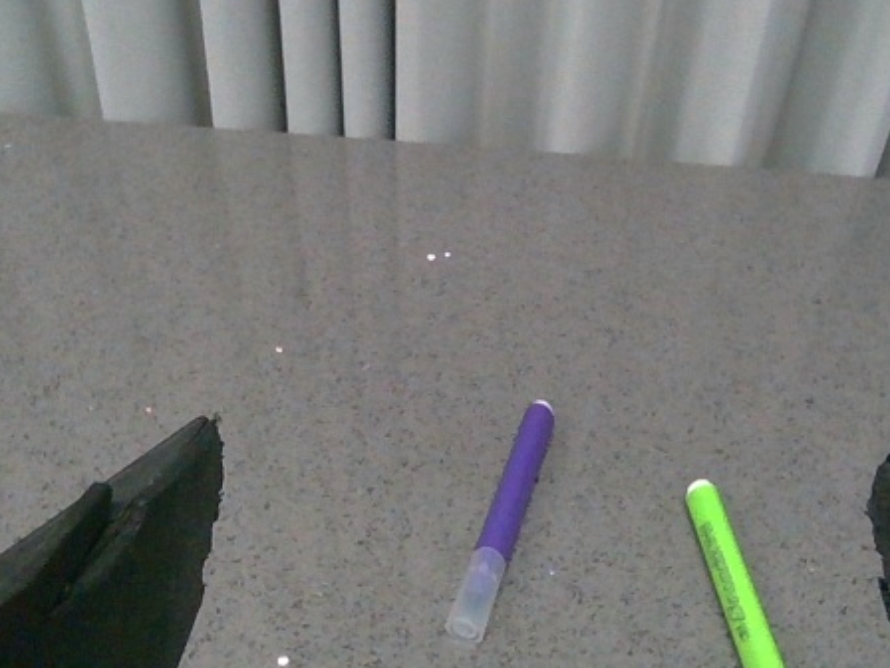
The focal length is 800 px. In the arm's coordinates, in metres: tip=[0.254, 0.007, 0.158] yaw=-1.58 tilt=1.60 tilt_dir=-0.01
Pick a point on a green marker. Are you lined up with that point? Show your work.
Green marker: pixel (740, 601)
Going straight down, the gripper lands: below the picture
Gap right in the picture ~ 0.105 m
Gap up in the picture ~ 0.143 m
Picture right, in the arm's axes = (cos(yaw), sin(yaw)) = (cos(-1.58), sin(-1.58)) = (-0.009, -1.000)
Picture up, in the arm's axes = (-sin(yaw), cos(yaw)) = (1.000, -0.009)
Move = gap right * picture right + gap up * picture up = 0.105 * (-0.009, -1.000) + 0.143 * (1.000, -0.009) = (0.142, -0.106) m
New position = tip + move = (0.254, 0.007) + (0.142, -0.106) = (0.396, -0.099) m
Length of the move = sqrt(0.142**2 + (-0.106)**2) = 0.177 m
Lined up (within 0.02 m)? 0.177 >= 0.02, so no
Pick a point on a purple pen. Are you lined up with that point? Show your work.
Purple pen: pixel (469, 611)
Going straight down, the gripper lands: below the picture
Gap right in the picture ~ -0.005 m
Gap up in the picture ~ 0.142 m
Picture right, in the arm's axes = (cos(yaw), sin(yaw)) = (cos(-1.58), sin(-1.58)) = (-0.009, -1.000)
Picture up, in the arm's axes = (-sin(yaw), cos(yaw)) = (1.000, -0.009)
Move = gap right * picture right + gap up * picture up = -0.005 * (-0.009, -1.000) + 0.142 * (1.000, -0.009) = (0.142, 0.004) m
New position = tip + move = (0.254, 0.007) + (0.142, 0.004) = (0.396, 0.011) m
Length of the move = sqrt(0.142**2 + 0.004**2) = 0.142 m
Lined up (within 0.02 m)? 0.142 >= 0.02, so no
